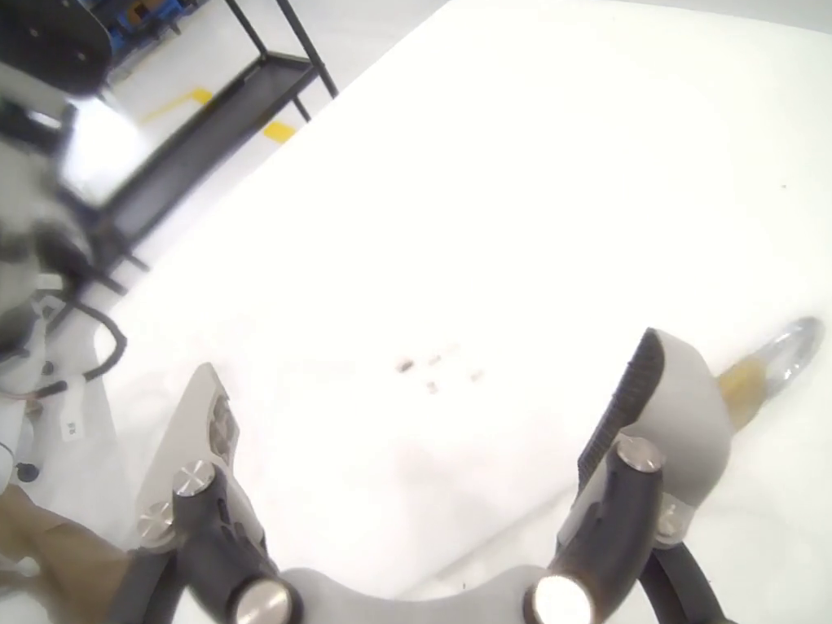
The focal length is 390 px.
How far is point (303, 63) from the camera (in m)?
1.045
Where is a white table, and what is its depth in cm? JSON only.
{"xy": [532, 173], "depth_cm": 28.5}
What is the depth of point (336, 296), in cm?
29.9
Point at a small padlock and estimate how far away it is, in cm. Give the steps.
Position in the image: (768, 371)
Endpoints: (755, 351), (787, 385)
Apparent span = √((787 - 755)² + (385 - 351)²) = 47 px
Actual span ≈ 2.0 cm
Distance from the camera = focal length × actual span / apparent span = 390 × 2.0 / 47 = 16.6 cm
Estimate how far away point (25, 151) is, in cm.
16.0
